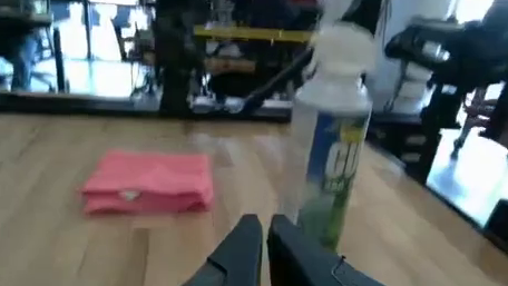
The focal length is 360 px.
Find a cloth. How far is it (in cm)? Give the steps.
Location: (150, 179)
Endpoints: (86, 181), (212, 181)
Size in pixels = 212 - 86 = 126 px
Actual size ≈ 14.4 cm
Depth = focal length × actual size / size in pixels = 360 × 14.4 / 126 = 41.1 cm
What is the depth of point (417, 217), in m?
0.410
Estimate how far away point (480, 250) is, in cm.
36.0
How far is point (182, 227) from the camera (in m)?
0.355
